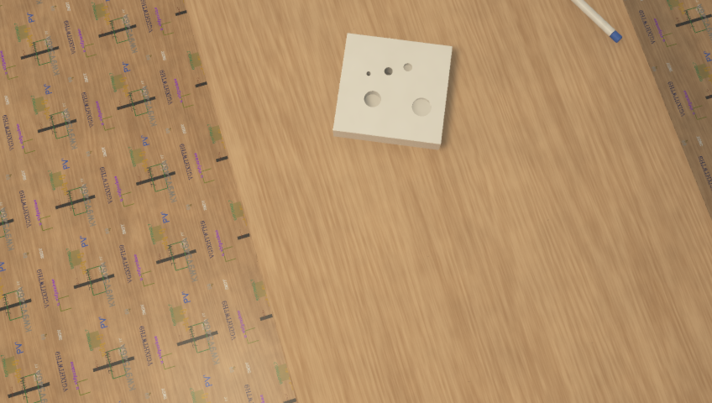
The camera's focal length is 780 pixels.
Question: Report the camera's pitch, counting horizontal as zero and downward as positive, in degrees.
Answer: 78 deg

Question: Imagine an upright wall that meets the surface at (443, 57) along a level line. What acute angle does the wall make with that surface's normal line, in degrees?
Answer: 0 deg

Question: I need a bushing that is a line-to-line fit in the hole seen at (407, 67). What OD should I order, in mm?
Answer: 11 mm

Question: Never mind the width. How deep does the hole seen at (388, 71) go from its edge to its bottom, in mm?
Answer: 19 mm

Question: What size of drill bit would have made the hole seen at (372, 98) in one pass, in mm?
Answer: 22 mm

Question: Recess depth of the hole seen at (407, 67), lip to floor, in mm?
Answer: 6 mm

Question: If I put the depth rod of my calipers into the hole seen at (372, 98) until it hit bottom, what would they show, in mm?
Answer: 13 mm

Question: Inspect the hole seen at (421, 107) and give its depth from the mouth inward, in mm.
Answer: 6 mm

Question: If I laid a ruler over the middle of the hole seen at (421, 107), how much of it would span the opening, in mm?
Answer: 24 mm

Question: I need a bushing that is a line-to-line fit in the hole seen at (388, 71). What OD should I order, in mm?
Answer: 11 mm

